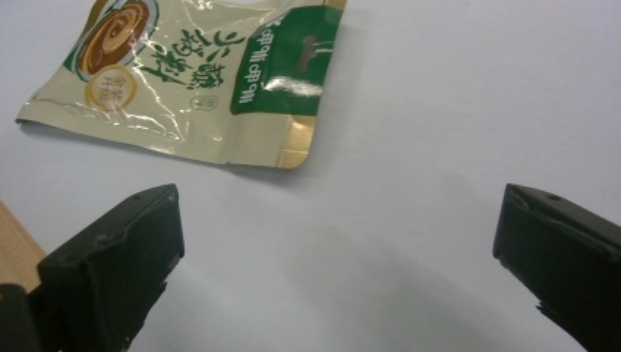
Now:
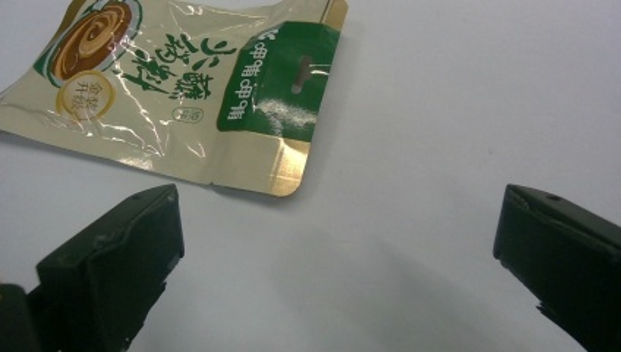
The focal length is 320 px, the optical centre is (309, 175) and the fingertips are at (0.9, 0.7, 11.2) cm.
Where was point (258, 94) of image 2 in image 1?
[267, 76]
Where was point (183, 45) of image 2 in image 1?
[198, 40]
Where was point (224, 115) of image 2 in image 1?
[236, 99]
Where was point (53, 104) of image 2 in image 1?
[82, 97]
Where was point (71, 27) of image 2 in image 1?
[95, 26]
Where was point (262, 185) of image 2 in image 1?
[272, 160]
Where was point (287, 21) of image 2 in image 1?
[292, 8]
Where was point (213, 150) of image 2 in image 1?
[227, 132]
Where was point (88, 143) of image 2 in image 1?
[115, 131]
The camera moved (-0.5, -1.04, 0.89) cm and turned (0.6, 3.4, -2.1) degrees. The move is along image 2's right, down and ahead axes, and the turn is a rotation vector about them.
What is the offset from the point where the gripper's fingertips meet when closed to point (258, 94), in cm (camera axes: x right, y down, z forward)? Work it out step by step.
Match in image 1: (267, 76)
Lens distortion: small
Without the rotation = (267, 76) rotated by (-0.6, -3.4, 2.1) degrees = (251, 77)
Disparity in y = 77 - 94 = -17 px
Pixels from centre = 77 - 175 = -98 px
Depth = (focal length * move down - pixels from centre * move ahead) / disparity = (320 * (-1.04) - (-98) * 0.89) / (-17) = (-332.8 - (-87.22)) / (-17) = -245.58 / (-17) = 14.4 cm
Right of the camera = (x - centre x) * depth / focal length = (258 - 309) * 14.4 / 320 = -2.3 cm
Down from the camera = (y - centre y) * depth / focal length = (94 - 175) * 14.4 / 320 = -3.6 cm
Offset = (right, down, depth) - fingertips = (-2.3, -3.6, 14.4) - (0.9, 0.7, 11.2) = (-3.2, -4.3, 3.2) cm
Between the fingers? no
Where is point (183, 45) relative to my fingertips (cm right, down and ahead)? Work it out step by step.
Match in image 1: (198, 40)
Lens distortion: small
Without the rotation = (198, 40) rotated by (-0.6, -3.4, 2.1) degrees = (182, 37)
Disparity in y = 37 - 45 = -8 px, too small to triangulate
Depth ≈ 19.1 cm
Right of the camera = (x - centre x) * depth / focal length = (183 - 309) * 19.1 / 320 = -7.5 cm
Down from the camera = (y - centre y) * depth / focal length = (45 - 175) * 19.1 / 320 = -7.8 cm
Offset = (right, down, depth) - fingertips = (-7.5, -7.8, 19.1) - (0.9, 0.7, 11.2) = (-8.4, -8.5, 7.9) cm
Between the fingers? no
